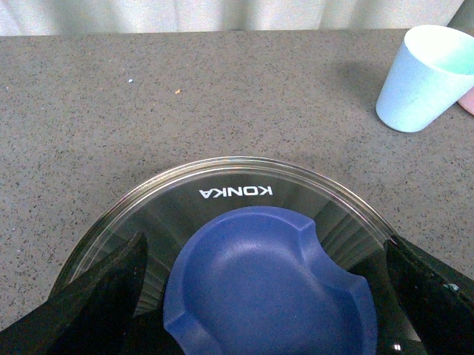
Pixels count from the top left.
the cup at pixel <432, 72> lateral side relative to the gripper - Right.
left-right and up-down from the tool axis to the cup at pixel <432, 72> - 6 inches to the right / 1 inch up.
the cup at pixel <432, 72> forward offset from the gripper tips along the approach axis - 7 inches.
